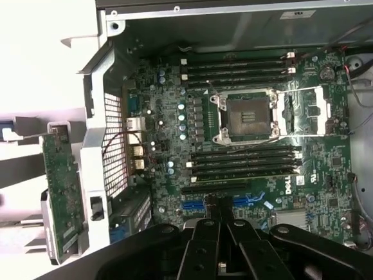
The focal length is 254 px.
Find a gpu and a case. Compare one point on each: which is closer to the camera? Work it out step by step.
Gpu: at (61, 192), depth ≈ 30.4 cm
Case: at (258, 20), depth ≈ 25.1 cm
Compare the depths: 25.1 < 30.4
Closer: case
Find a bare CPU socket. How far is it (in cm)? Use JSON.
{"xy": [248, 117], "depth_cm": 34.9}
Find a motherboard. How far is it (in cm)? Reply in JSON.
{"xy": [308, 185], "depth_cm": 35.5}
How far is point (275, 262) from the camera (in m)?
0.077
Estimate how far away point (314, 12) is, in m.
0.237
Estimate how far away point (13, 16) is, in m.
0.361
